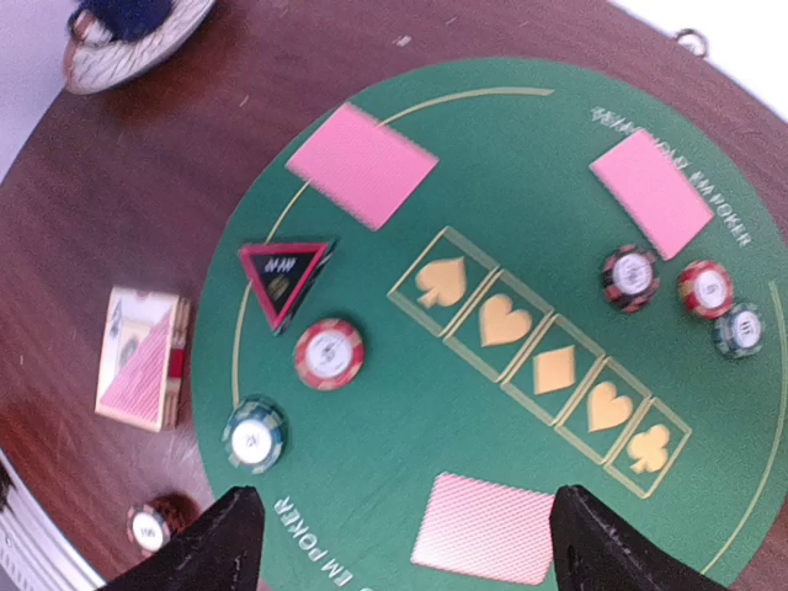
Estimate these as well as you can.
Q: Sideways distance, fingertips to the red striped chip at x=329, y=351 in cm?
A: Left by 4.4 centimetres.
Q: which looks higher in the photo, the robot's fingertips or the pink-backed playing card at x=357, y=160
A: The pink-backed playing card at x=357, y=160.
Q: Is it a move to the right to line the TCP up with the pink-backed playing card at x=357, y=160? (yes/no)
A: No.
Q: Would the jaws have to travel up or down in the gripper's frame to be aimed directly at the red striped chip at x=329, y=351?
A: Down.
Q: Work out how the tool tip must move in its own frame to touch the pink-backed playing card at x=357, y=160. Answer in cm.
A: Left by 3.2 centimetres, up by 5.8 centimetres and forward by 23.3 centimetres.
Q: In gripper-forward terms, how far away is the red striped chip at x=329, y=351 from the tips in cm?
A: 14.7 centimetres.
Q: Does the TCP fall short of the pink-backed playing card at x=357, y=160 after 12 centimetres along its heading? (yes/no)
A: Yes.
